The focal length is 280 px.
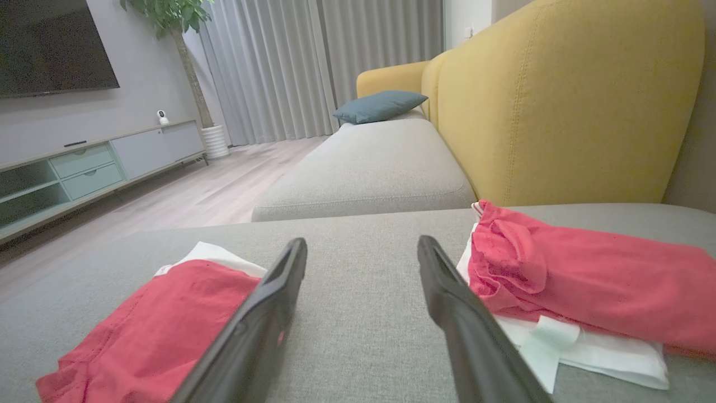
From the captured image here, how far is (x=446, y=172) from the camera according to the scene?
0.688 meters

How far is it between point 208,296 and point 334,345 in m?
0.108

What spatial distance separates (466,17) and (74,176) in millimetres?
3015

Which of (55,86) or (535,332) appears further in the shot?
(55,86)

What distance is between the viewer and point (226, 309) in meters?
0.214

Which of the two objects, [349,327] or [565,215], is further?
[565,215]

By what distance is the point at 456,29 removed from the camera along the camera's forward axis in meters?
2.397

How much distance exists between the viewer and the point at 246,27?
3.385 meters

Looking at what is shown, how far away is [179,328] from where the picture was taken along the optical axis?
0.673ft

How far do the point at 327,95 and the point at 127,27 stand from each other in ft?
6.949

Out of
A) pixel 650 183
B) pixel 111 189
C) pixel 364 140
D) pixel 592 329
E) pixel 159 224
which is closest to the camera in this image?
pixel 592 329

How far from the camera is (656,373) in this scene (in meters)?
0.161

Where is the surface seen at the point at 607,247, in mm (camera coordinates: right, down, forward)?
(217, 21, 233)

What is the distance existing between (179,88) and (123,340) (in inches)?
146.20

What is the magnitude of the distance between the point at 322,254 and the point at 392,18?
12.363 ft

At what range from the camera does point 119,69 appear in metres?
2.385

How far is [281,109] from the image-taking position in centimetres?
379.6

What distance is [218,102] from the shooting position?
377.0cm

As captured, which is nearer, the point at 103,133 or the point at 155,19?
the point at 103,133

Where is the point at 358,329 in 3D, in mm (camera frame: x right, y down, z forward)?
(0, 90, 234)

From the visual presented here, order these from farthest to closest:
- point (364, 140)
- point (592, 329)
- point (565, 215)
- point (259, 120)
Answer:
point (259, 120)
point (364, 140)
point (565, 215)
point (592, 329)

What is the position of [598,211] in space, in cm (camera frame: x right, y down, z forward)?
(35.2, -1.8, 39.4)

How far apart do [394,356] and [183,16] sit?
3789 millimetres
